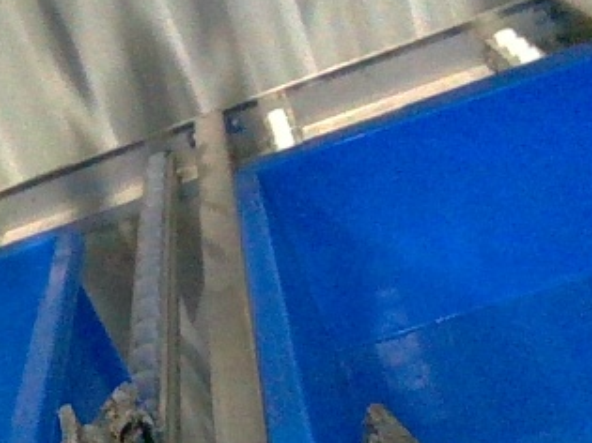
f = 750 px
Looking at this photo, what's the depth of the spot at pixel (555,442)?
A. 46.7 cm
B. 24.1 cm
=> A
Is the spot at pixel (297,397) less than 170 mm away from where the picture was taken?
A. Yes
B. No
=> B
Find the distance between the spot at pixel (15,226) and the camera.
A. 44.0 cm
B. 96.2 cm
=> B
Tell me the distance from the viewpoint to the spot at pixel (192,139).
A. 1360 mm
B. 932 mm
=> B
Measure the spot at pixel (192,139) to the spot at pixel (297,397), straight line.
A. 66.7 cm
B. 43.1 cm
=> A
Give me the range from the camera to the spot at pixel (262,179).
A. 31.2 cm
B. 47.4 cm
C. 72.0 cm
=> B
